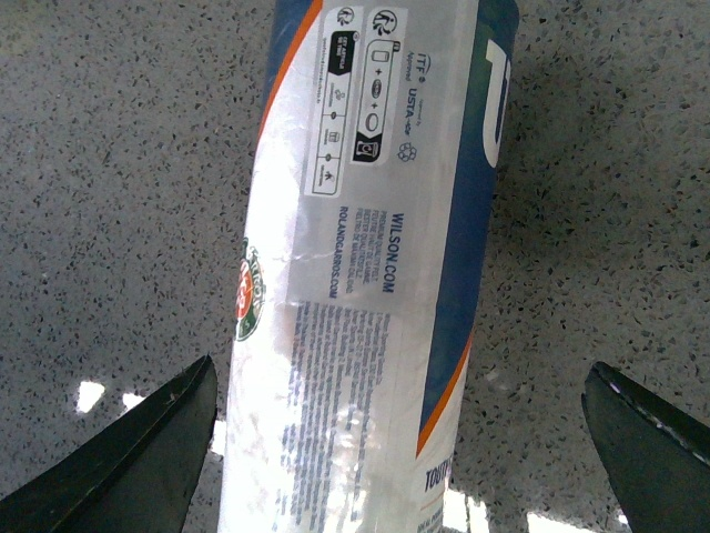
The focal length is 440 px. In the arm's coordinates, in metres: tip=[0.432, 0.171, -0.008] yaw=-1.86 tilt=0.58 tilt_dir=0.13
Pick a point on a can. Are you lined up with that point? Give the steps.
Can: at (385, 94)
Spot straight below the gripper: (390, 370)
Error right in the picture ~ 0.000 m
Error up in the picture ~ 0.060 m
Picture right, in the arm's axes = (cos(yaw), sin(yaw)) = (cos(-1.86), sin(-1.86)) = (-0.285, -0.958)
Picture up, in the arm's axes = (-sin(yaw), cos(yaw)) = (0.958, -0.285)
Move = error right * picture right + error up * picture up = 0.000 * (-0.285, -0.958) + 0.060 * (0.958, -0.285) = (0.057, -0.017) m
Target = tip + move = (0.432, 0.171) + (0.057, -0.017) = (0.489, 0.154) m
Length of the move = sqrt(0.057**2 + (-0.017)**2) = 0.059 m
Lined up (within 0.02 m)? 0.059 >= 0.02, so no
